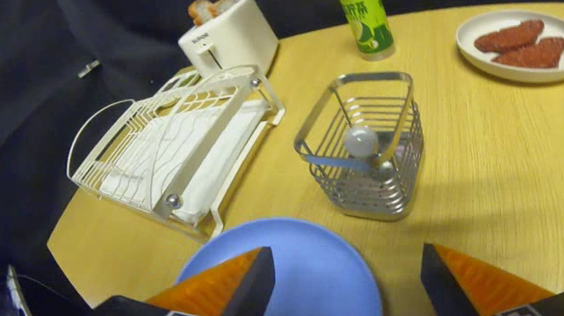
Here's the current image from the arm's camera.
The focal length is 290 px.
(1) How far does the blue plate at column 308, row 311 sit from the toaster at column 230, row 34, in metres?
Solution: 0.468
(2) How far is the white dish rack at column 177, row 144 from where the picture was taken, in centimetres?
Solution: 51.6
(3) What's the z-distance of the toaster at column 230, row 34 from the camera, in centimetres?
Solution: 46.0
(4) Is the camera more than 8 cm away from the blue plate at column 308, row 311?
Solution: Yes.
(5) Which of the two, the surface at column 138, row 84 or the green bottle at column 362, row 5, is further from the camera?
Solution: surface at column 138, row 84
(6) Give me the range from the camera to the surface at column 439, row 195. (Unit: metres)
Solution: 0.222
